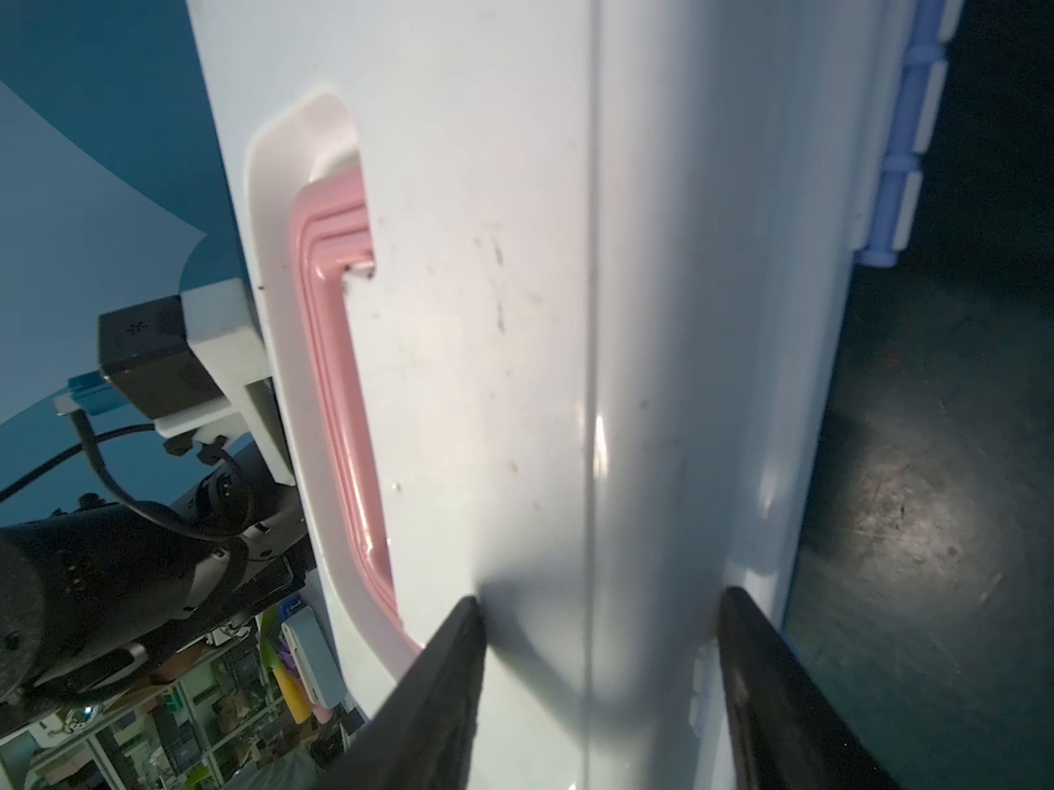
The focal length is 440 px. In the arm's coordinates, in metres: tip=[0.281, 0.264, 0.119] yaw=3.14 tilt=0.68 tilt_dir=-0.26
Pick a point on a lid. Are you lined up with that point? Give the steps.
Lid: at (537, 307)
Where the gripper would land, going straight down: (586, 625)
Error right in the image ≈ 0.005 m (measured parallel to the ground, though from here the point appears left of the landing spot)
Error up in the image ≈ 0.067 m
Image right, in the arm's axes = (cos(yaw), sin(yaw)) = (cos(3.14), sin(3.14)) = (-1.000, 0.002)
Image up, in the arm's axes = (-sin(yaw), cos(yaw)) = (-0.002, -1.000)
Move = error right × image right + error up × image up = 0.005 × (-1.000, 0.002) + 0.067 × (-0.002, -1.000) = (-0.005, -0.067) m
Target = tip + move = (0.281, 0.264) + (-0.005, -0.067) = (0.276, 0.197) m
Length of the move = √((-0.005)² + (-0.067)²) = 0.067 m
Lined up (within 0.02 m)? 0.067 ≥ 0.02, so no
